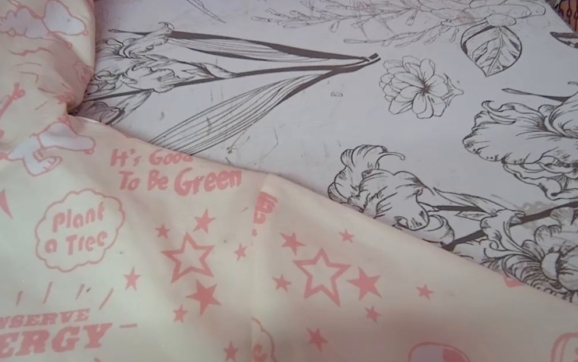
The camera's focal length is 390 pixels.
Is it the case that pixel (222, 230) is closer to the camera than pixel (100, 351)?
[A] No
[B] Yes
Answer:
[A]
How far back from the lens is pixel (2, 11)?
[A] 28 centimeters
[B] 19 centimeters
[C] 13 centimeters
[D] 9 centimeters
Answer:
[A]
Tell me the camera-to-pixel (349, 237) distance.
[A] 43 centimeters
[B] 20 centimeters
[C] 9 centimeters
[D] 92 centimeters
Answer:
[B]
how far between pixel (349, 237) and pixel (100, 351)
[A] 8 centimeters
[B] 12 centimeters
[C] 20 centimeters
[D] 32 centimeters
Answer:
[B]
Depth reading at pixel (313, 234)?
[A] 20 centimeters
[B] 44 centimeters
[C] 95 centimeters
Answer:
[A]
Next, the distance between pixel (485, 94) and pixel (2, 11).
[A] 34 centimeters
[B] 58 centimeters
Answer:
[A]
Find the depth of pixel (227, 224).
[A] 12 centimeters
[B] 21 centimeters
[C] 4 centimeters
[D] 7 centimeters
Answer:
[B]
